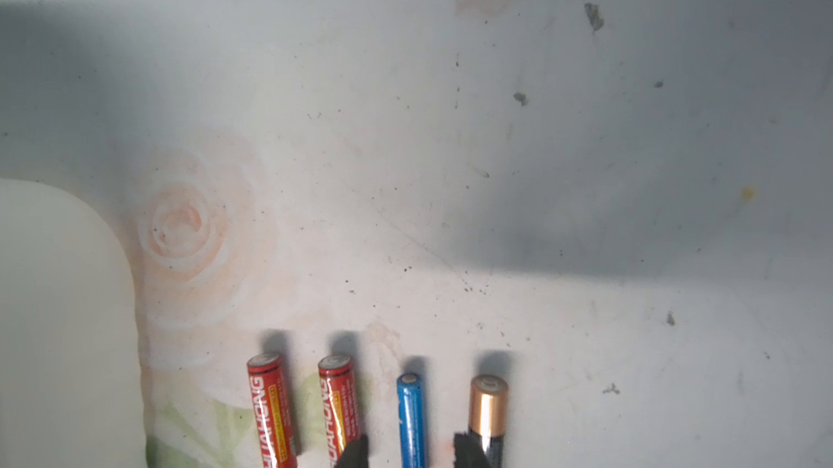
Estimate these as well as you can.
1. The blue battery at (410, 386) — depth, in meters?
0.144 meters
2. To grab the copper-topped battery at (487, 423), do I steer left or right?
right
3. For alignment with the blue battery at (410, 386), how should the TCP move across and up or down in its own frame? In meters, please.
right: 0.004 meters, down: 0.025 meters
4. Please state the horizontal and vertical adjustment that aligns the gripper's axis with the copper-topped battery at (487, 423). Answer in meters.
right: 0.032 meters, down: 0.031 meters
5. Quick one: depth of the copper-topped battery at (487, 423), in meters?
0.138 meters
